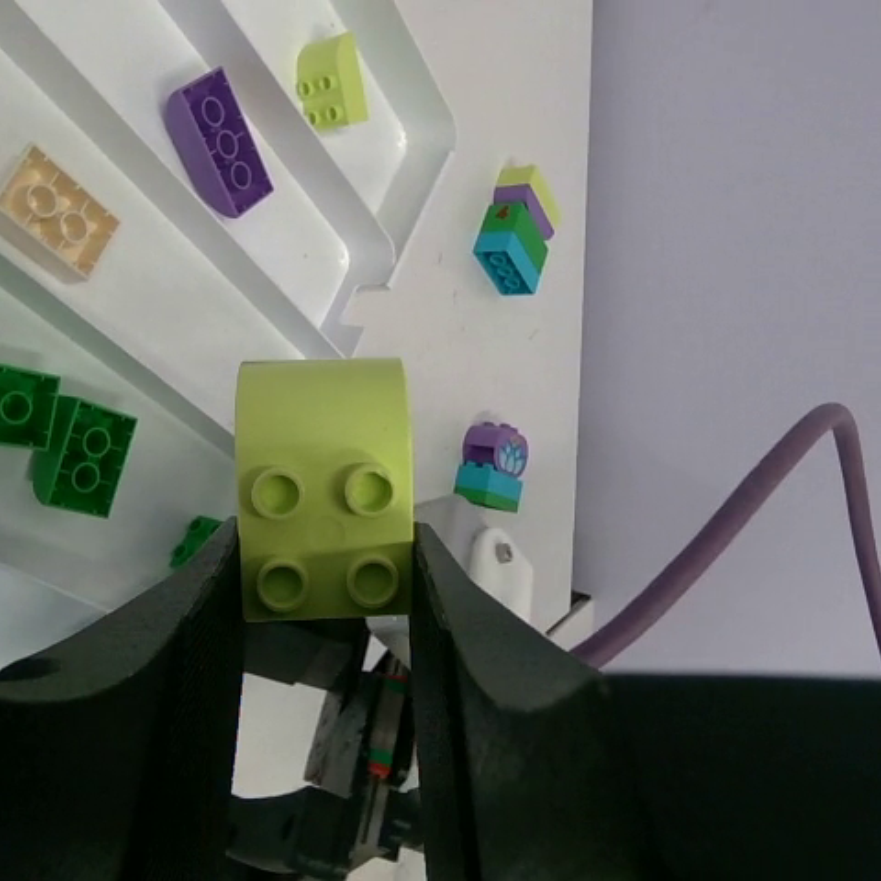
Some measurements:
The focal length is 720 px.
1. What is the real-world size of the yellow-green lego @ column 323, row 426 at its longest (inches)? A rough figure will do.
2 inches.
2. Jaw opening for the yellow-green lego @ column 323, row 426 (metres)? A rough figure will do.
0.03 metres.
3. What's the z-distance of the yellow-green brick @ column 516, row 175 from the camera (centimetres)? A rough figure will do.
60 centimetres.
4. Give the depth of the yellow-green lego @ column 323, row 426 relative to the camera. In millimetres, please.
130 millimetres.
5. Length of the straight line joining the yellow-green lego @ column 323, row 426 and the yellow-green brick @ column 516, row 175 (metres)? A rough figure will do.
0.54 metres.
